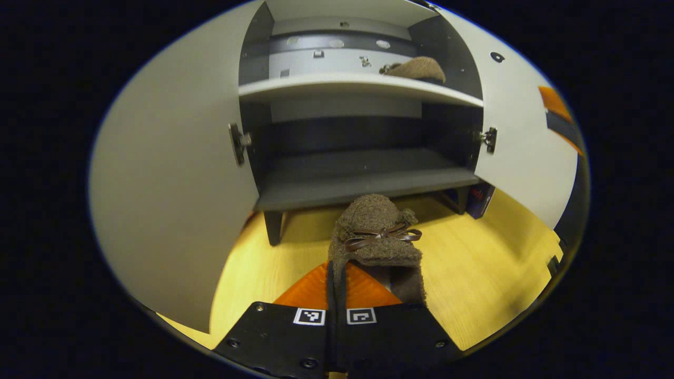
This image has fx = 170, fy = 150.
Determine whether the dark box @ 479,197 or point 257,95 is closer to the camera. Point 257,95
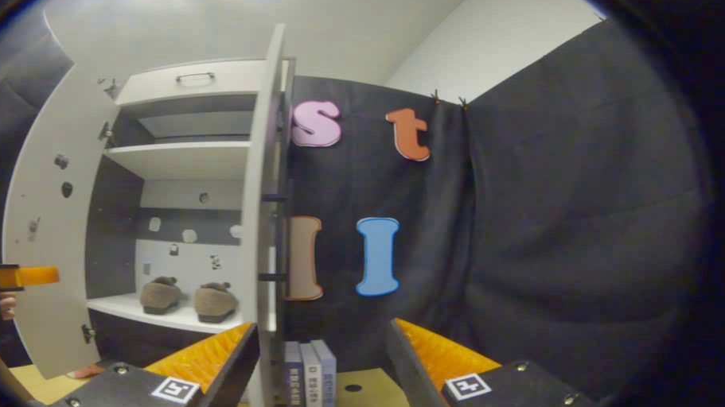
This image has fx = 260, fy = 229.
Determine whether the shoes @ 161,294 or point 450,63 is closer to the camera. The shoes @ 161,294
